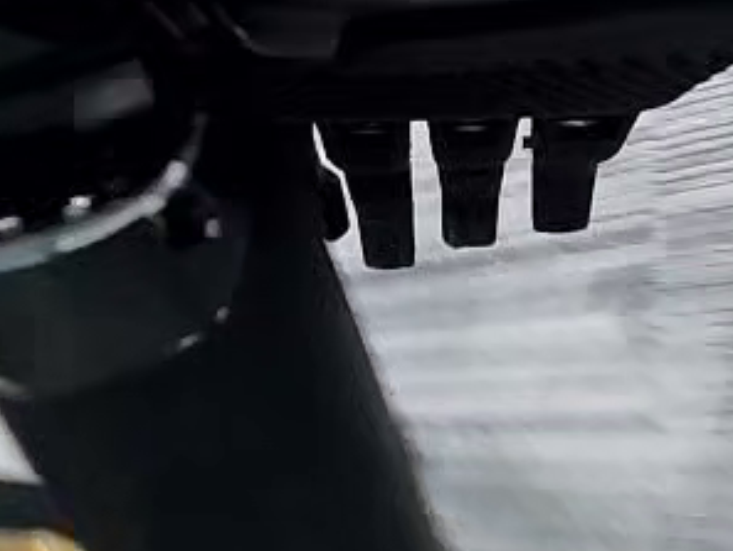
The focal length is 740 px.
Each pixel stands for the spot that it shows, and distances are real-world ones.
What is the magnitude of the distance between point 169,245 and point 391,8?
25 mm

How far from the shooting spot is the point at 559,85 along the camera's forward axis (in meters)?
0.068

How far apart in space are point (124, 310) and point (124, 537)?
27 millimetres

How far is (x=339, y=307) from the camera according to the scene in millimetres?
75

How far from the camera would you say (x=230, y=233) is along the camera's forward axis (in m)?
0.063

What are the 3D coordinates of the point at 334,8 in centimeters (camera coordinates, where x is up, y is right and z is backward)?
(1.9, -0.2, -5.5)

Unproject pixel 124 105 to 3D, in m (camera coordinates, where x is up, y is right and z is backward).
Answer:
(0.014, -0.019, -0.060)

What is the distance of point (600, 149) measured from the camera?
109 millimetres

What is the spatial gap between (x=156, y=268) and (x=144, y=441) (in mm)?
17

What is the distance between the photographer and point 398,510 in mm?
84

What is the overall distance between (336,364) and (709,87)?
478 mm

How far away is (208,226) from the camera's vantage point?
0.203 feet

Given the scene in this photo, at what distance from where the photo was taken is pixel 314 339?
0.071 meters

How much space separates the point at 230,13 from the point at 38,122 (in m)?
0.018

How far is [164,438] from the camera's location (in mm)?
68

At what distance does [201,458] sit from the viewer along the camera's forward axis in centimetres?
6.9

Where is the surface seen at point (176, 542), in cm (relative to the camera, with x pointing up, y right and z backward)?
(-2.7, -1.9, -7.5)
